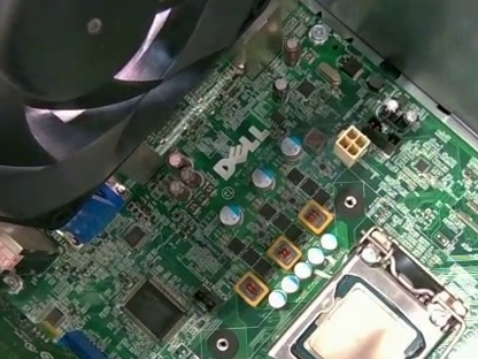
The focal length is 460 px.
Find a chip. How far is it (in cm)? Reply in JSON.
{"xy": [155, 312], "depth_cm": 18.0}
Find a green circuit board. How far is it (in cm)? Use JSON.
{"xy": [454, 211], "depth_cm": 18.2}
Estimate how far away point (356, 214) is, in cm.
18.2
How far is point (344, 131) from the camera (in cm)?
17.3
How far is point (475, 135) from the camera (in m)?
0.189
